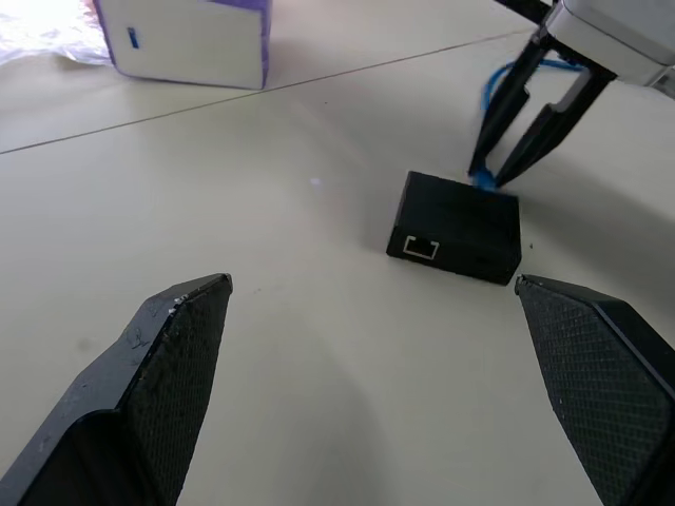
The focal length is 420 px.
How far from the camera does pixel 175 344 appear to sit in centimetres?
6.9

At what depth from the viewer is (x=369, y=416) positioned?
0.13m

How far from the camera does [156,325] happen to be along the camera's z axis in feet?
0.23

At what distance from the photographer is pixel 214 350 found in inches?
3.47

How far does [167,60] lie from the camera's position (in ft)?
0.78

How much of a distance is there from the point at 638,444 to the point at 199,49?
10.16 inches

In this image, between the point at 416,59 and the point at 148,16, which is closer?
the point at 148,16

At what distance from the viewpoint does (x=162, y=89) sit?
0.791 feet

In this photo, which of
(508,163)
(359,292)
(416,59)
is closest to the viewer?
(359,292)

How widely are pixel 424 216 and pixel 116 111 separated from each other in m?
0.17

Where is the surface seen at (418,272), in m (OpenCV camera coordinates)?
(0.035, 0.007, 0.177)

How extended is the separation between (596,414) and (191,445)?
7.0cm

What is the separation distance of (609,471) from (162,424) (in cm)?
7.1

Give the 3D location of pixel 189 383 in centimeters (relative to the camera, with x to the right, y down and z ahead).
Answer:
(-2.6, 2.3, 7.4)

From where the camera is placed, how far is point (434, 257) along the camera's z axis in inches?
7.20

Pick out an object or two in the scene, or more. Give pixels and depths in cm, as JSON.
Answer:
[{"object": "box", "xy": [456, 228], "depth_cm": 17.9}]

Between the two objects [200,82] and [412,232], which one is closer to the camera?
[412,232]

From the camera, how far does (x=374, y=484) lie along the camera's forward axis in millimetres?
115
